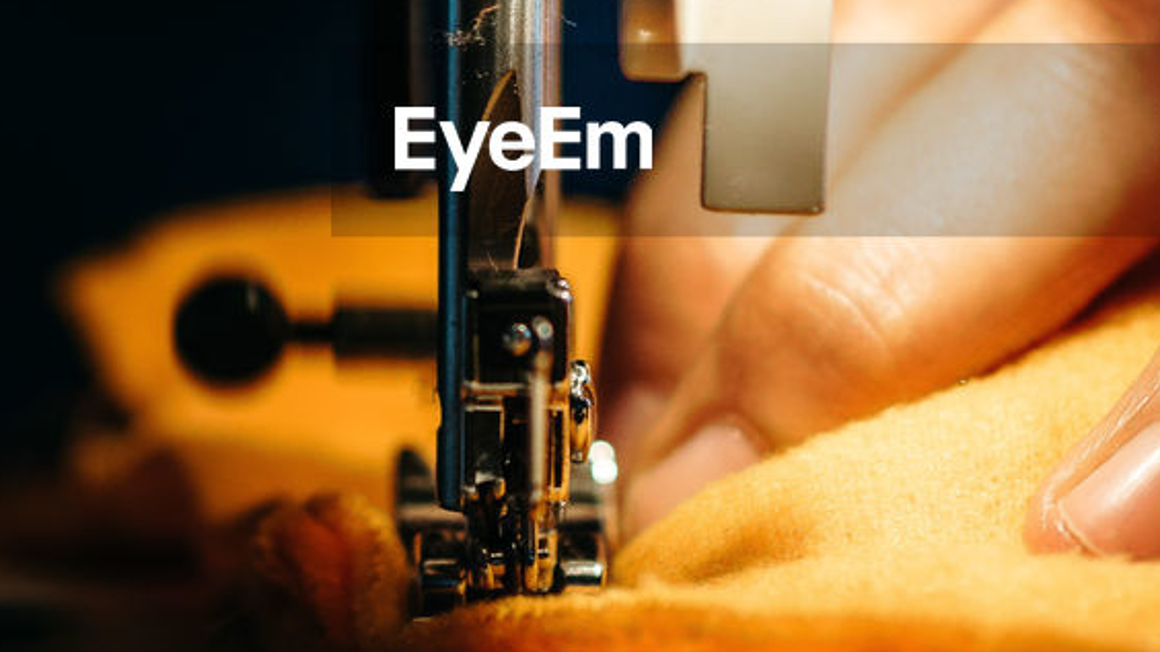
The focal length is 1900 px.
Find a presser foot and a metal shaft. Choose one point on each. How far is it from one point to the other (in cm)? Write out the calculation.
Presser foot: at (490, 564), depth: about 14.1 cm
Metal shaft: at (496, 89), depth: about 13.8 cm
Gap in the image plane: about 3.5 cm
Depth gap = 14.1 - 13.8 = 0.3 cm
Straight-line distance = sqrt(gap in the image plane^2 + depth gap^2) = sqrt(3.5^2 + 0.3^2) = 3.5 cm
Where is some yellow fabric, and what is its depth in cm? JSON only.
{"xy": [949, 581], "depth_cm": 12.8}
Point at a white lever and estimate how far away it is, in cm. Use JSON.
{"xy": [737, 9], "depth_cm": 14.1}
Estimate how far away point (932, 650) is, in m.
0.117
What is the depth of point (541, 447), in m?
0.138
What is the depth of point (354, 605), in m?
0.141
